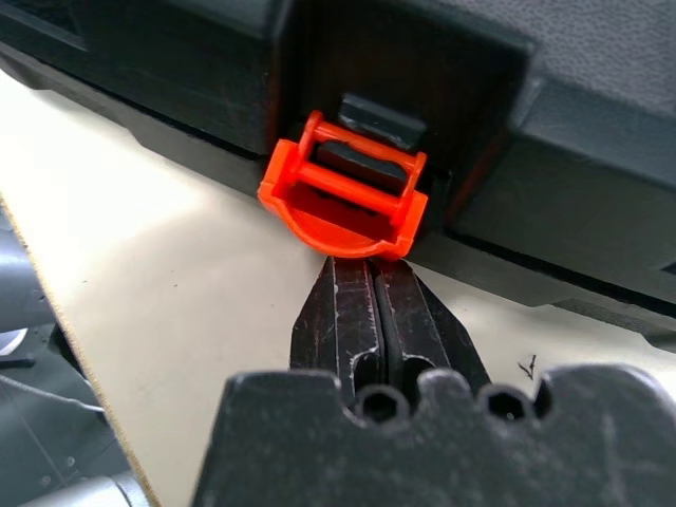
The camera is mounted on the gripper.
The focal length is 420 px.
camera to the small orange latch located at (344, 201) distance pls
7.8 centimeters
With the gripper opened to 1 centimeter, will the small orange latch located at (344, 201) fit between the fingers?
nope
